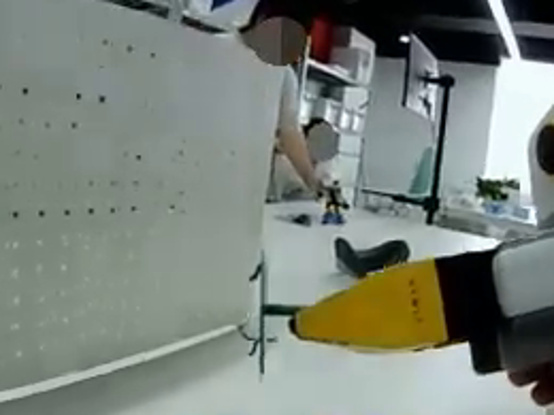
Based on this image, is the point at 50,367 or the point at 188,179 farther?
the point at 188,179

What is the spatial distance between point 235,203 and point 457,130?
222.38 inches

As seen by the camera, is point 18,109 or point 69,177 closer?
point 18,109

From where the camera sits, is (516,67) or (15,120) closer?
(15,120)

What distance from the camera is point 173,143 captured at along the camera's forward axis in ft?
1.51

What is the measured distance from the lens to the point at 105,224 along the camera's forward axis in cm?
40.9

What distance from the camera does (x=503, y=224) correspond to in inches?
121.85

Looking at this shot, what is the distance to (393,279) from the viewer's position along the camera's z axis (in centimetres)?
13.4

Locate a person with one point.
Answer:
[282, 96]

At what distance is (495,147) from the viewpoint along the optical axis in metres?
5.29

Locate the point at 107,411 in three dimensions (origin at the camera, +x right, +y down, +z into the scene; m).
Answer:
(-0.156, 0.190, 0.367)

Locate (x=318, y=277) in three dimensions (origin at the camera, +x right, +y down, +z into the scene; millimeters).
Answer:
(87, 146, 928)

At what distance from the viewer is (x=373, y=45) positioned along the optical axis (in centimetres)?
543.5

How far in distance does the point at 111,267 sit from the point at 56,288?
0.07 meters

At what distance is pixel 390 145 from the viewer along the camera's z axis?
5572 millimetres

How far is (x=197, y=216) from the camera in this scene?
51.1 centimetres

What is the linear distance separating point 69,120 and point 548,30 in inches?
216.74

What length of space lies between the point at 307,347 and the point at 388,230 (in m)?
1.17
